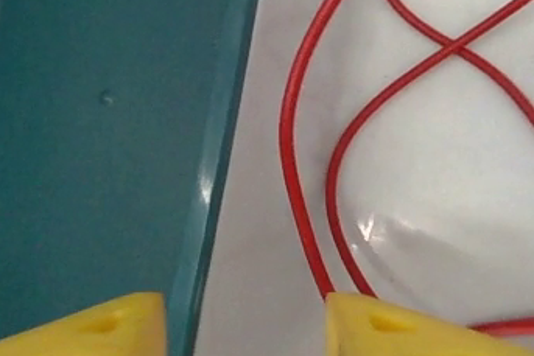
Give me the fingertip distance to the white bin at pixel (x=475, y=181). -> Around 10.0 cm, I'd say.
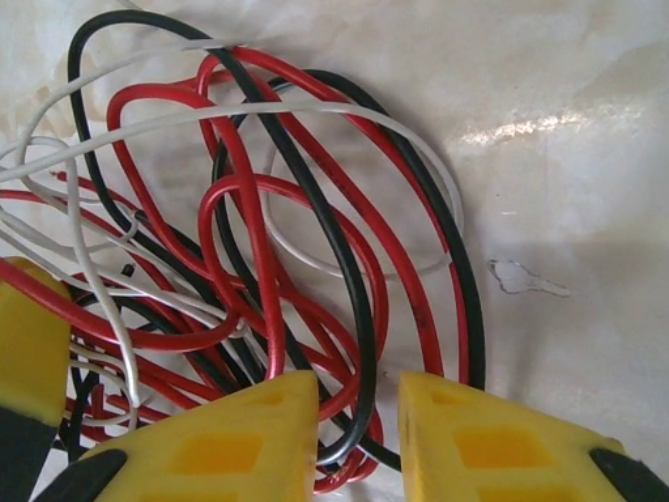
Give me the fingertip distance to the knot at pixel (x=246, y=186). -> Around 4.8 cm, I'd say.
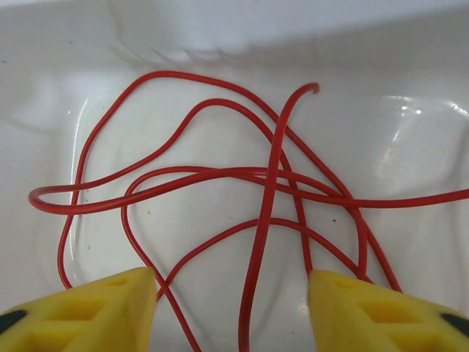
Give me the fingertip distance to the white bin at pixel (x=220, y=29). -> Around 8.7 cm, I'd say.
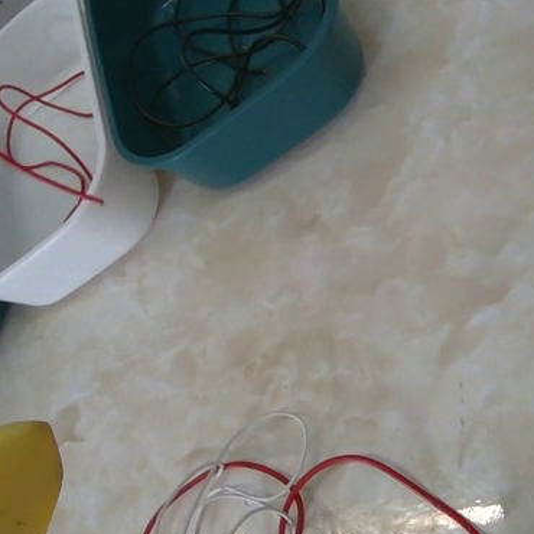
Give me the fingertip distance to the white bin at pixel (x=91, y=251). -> Around 32.2 cm, I'd say.
